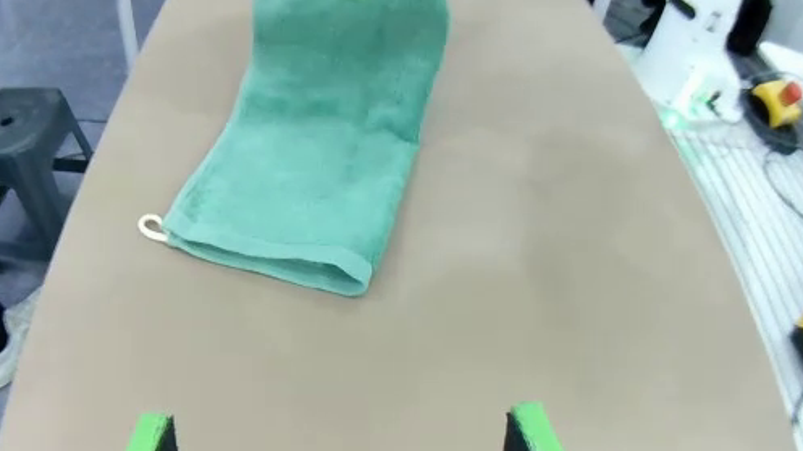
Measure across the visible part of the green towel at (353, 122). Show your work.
Physical size ≈ 17.1 cm
Edges: (241, 87), (418, 143)
Size in the image = √((418 - 241)² + (143 - 87)²) = 186 px
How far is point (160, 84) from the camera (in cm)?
57.4
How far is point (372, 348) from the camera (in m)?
0.399
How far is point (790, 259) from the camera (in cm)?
67.2
